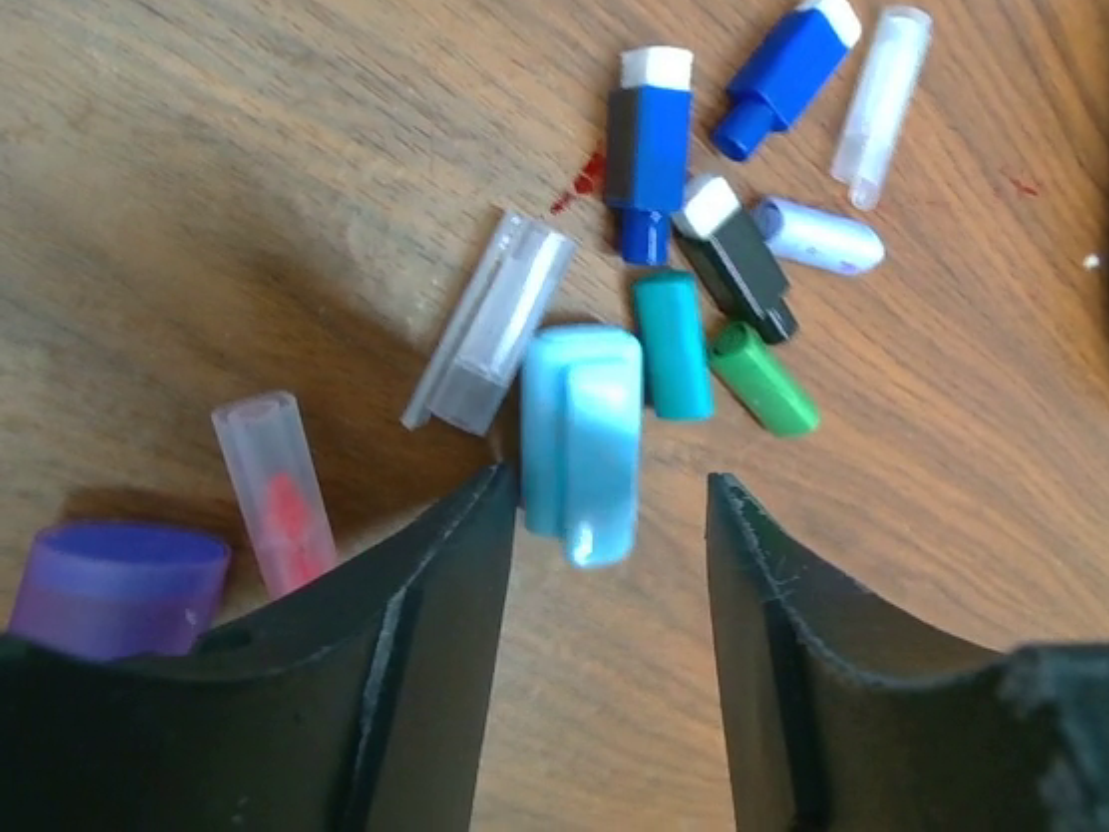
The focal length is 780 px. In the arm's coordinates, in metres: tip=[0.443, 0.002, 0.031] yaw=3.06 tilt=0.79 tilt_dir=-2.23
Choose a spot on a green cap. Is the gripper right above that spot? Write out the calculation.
Green cap: pixel (742, 362)
Spot straight below the gripper: (607, 487)
Offset right in the image ≈ 0.037 m
Offset up in the image ≈ 0.019 m
Image right, in the arm's axes = (cos(yaw), sin(yaw)) = (cos(3.06), sin(3.06)) = (-0.997, 0.082)
Image up, in the arm's axes = (-sin(yaw), cos(yaw)) = (-0.082, -0.997)
Move = offset right · image right + offset up · image up = 0.037 · (-0.997, 0.082) + 0.019 · (-0.082, -0.997) = (-0.038, -0.016) m
New position = tip + move = (0.443, 0.002) + (-0.038, -0.016) = (0.405, -0.014) m
Distance to move = √((-0.038)² + (-0.016)²) = 0.041 m
Lined up (within 0.02 m)? 0.041 ≥ 0.02, so no
